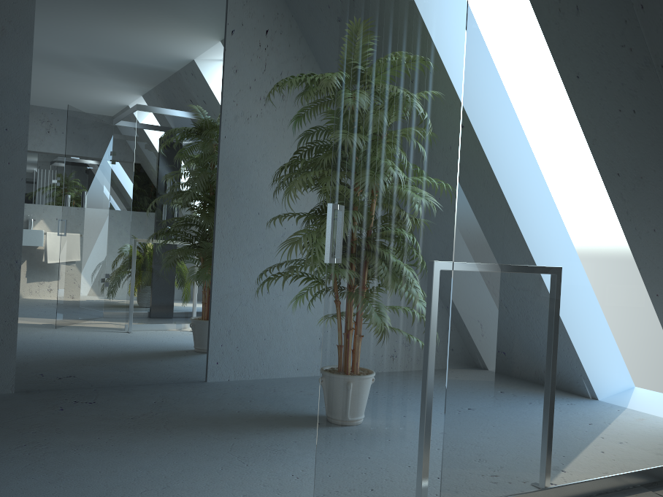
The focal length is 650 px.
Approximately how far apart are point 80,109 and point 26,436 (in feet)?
5.96

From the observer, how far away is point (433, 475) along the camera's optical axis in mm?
1538

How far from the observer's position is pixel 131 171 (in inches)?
149

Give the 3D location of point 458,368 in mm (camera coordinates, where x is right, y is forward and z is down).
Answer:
(295, 1519, 279)

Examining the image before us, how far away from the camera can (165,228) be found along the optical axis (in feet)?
12.8

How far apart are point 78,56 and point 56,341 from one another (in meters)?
1.61

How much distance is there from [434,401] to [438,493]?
0.22m

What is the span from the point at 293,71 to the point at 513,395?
325 cm

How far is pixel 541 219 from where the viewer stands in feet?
4.75

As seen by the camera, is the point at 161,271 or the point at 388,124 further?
the point at 161,271

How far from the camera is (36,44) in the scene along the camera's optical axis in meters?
3.49

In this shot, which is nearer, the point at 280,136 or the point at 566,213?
the point at 566,213

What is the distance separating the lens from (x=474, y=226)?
1509 mm

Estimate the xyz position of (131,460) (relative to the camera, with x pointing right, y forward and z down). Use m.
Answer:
(-0.80, 2.55, 0.84)

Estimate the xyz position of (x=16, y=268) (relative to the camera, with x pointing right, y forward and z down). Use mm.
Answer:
(-1706, 3464, 107)

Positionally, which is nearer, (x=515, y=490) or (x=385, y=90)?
(x=515, y=490)

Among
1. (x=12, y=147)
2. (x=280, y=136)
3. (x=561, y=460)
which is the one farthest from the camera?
(x=280, y=136)

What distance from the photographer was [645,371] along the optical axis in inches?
53.4

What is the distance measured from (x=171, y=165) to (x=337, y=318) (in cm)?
255

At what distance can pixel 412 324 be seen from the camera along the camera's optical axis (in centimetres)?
157

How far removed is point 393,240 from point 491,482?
60cm

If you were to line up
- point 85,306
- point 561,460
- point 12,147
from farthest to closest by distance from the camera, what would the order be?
point 85,306 > point 12,147 > point 561,460

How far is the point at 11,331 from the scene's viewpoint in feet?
11.4
